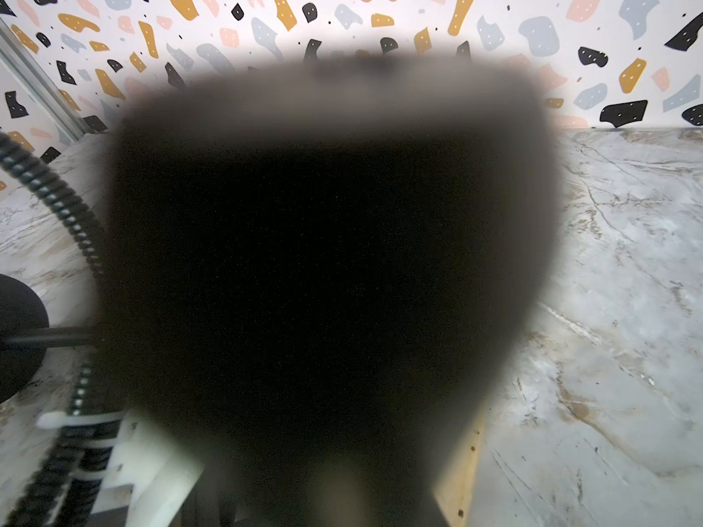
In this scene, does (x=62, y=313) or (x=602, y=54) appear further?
(x=602, y=54)

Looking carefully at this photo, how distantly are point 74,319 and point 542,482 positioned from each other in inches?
18.66

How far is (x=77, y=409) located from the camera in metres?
0.106

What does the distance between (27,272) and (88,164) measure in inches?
9.59

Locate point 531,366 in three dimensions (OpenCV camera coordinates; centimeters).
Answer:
(15.1, 8.0, 24.3)

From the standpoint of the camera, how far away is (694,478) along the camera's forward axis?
0.614ft

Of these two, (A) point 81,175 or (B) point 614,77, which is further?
(A) point 81,175

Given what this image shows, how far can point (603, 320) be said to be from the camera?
0.256 metres

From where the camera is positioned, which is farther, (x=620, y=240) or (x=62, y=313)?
(x=62, y=313)

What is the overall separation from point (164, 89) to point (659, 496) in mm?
806

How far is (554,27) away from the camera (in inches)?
14.81

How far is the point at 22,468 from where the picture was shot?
0.257 m

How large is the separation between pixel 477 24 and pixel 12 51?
0.799 m

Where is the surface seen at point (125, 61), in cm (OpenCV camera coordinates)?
(-40.5, -33.8, 54.2)

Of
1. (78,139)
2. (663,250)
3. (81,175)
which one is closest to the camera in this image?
(663,250)

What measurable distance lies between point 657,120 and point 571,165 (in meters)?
0.177

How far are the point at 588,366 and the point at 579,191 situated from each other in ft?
0.703

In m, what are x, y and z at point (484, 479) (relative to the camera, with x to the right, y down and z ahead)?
(0.093, 0.141, 0.204)

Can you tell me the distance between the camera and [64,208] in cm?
11.8

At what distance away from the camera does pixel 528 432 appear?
8.51 inches

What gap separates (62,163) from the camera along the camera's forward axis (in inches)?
22.54

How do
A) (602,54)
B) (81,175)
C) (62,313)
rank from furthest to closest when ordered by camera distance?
1. (81,175)
2. (602,54)
3. (62,313)

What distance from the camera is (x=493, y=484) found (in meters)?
0.202
